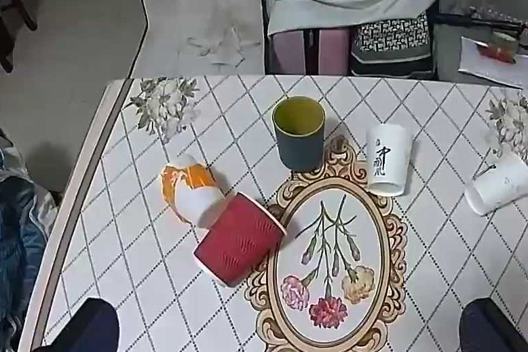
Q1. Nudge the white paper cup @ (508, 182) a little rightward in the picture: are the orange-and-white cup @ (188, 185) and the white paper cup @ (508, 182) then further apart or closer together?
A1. further apart

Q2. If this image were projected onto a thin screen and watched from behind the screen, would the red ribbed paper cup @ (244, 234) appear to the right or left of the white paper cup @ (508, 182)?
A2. right

